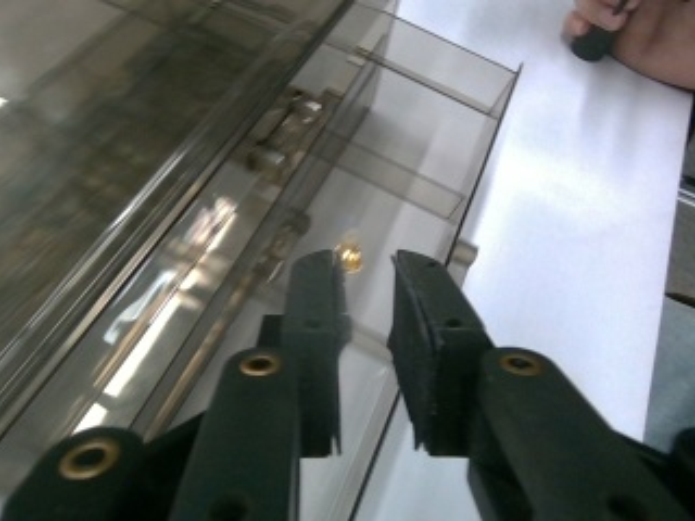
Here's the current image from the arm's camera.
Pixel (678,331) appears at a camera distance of 35 centimeters.
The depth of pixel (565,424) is 6 centimeters.
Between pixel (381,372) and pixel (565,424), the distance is 15 centimeters.
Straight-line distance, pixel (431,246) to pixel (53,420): 18 centimeters.
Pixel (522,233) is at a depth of 25 centimeters.
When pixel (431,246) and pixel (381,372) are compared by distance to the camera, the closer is pixel (381,372).
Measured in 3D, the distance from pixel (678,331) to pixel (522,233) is 19 centimeters.
